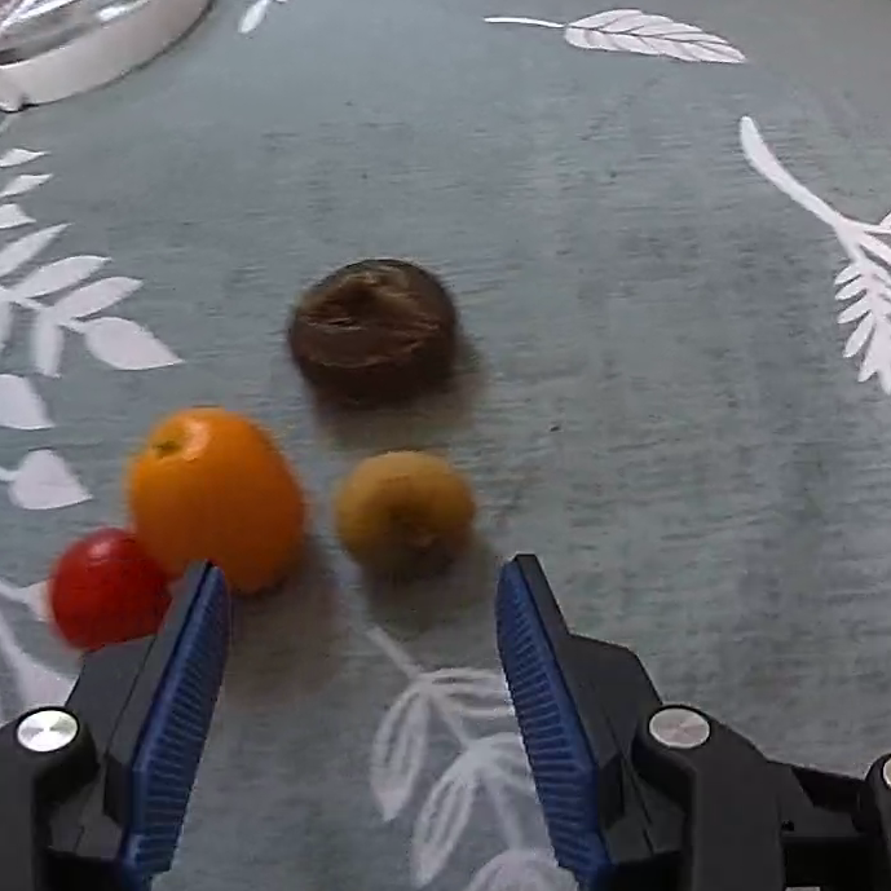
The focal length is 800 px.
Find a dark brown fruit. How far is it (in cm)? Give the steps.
Position in the image: (374, 334)
Opposite edges: (294, 361), (456, 307)
Size in pixels = sqrt((456 - 294)^2 + (361 - 307)^2) = 171 px
Real size: about 4.0 cm
Distance = focal length * real size / size in pixels = 800 * 4.0 / 171 = 18.7 cm
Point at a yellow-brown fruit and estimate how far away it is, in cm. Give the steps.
Position in the image: (406, 515)
Opposite edges: (336, 531), (472, 497)
Size in pixels = sqrt((472 - 336)^2 + (531 - 497)^2) = 140 px
Real size: about 2.8 cm
Distance = focal length * real size / size in pixels = 800 * 2.8 / 140 = 16.0 cm
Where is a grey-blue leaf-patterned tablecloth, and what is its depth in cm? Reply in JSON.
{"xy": [759, 428], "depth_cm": 16.1}
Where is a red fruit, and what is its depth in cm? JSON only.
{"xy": [109, 590], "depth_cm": 15.3}
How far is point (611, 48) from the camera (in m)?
0.276
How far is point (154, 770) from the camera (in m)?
0.076
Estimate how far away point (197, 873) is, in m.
0.128
